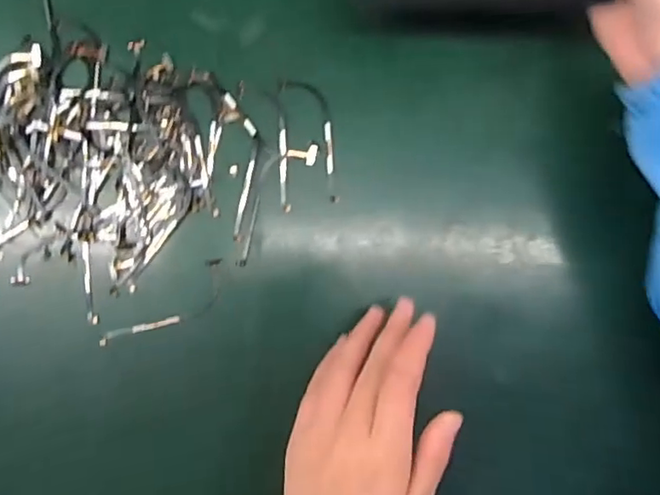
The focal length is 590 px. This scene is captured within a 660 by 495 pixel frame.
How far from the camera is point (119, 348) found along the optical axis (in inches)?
14.31

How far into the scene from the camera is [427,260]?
15.03 inches

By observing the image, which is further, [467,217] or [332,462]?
[467,217]

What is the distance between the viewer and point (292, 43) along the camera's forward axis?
0.379m

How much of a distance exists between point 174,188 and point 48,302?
0.105 m

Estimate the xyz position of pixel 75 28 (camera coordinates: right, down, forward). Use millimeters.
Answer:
(-165, -142, 371)

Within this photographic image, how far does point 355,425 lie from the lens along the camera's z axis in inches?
12.18

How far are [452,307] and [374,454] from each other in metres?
0.120

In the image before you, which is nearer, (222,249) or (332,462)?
(332,462)

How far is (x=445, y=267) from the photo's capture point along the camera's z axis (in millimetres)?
381

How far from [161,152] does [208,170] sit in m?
0.032

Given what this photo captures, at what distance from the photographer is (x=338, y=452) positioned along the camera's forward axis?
12.17 inches

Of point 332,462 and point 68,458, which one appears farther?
point 68,458

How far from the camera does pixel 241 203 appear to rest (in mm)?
375

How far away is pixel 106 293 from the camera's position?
0.366m

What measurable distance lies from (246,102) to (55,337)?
0.625 feet

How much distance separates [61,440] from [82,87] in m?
0.221

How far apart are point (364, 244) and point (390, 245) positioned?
1.6 centimetres

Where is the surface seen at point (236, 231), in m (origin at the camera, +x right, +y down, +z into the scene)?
(-0.060, -0.011, 0.373)

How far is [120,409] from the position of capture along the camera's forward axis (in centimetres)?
36.1

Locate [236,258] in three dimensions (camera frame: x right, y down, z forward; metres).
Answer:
(-0.060, 0.007, 0.371)
